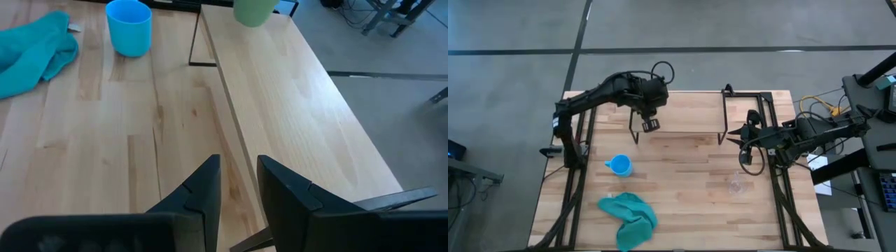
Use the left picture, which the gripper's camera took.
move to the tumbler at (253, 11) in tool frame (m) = 0.040 right; 0.102 up; 0.324 forward
